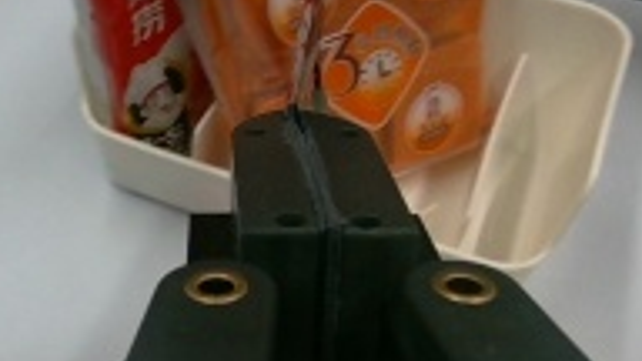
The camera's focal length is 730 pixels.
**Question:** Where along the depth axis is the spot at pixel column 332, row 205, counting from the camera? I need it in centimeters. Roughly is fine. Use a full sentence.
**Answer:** Looking through the camera, the spot at pixel column 332, row 205 is about 10 centimeters away.

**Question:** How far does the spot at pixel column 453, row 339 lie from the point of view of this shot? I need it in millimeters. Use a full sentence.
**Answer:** In camera coordinates, the spot at pixel column 453, row 339 has a depth of 72 millimeters.

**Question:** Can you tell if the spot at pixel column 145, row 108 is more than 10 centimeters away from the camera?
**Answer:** Yep

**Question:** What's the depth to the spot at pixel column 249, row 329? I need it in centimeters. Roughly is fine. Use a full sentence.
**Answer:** Along the camera's viewing axis, the spot at pixel column 249, row 329 is 7 centimeters out.

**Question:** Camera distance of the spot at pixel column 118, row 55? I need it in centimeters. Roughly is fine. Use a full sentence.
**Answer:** The spot at pixel column 118, row 55 is at a depth of 31 centimeters.

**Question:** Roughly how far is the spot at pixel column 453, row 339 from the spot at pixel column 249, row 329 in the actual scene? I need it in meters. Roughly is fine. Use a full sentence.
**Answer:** A string stretched from the spot at pixel column 453, row 339 to the spot at pixel column 249, row 329 would measure 0.02 meters.

